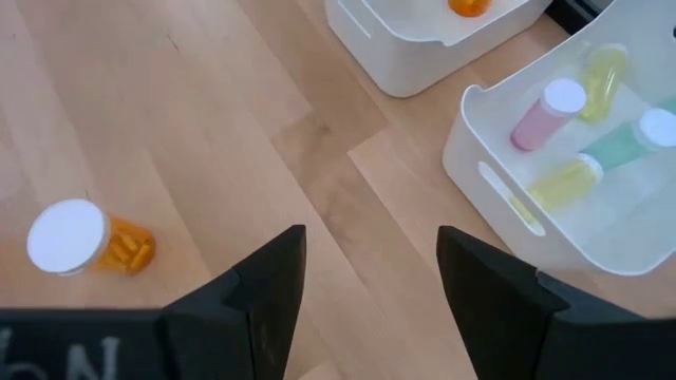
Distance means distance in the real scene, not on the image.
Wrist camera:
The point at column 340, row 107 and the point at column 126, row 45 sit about 23cm from each other.
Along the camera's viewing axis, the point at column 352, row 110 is 31cm out.
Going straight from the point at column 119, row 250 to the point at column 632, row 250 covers 33cm.
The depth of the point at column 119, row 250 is 23cm.
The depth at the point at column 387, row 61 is 27cm.
